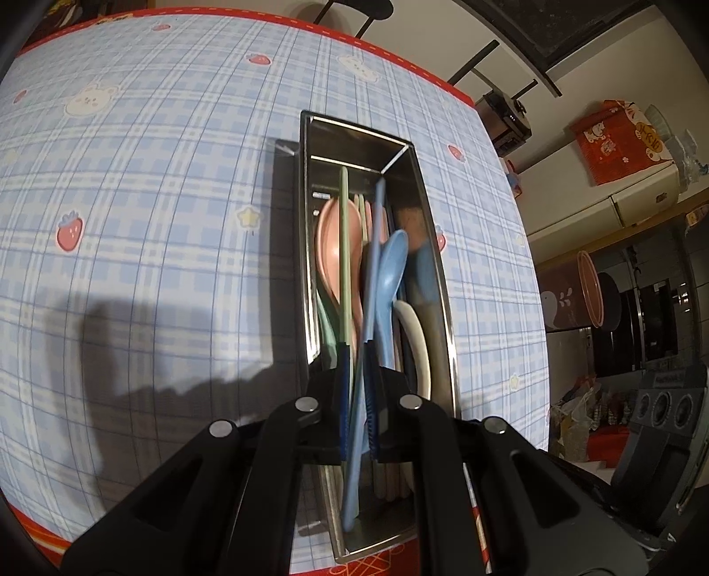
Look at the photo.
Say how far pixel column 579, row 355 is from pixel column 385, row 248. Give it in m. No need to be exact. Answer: 3.21m
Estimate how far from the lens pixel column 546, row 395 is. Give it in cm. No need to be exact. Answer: 27cm
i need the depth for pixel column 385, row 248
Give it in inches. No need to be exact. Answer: 7in
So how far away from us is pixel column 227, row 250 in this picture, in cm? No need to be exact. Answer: 15cm
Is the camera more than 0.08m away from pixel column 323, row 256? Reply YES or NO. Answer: YES
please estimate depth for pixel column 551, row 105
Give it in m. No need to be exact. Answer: 0.99m
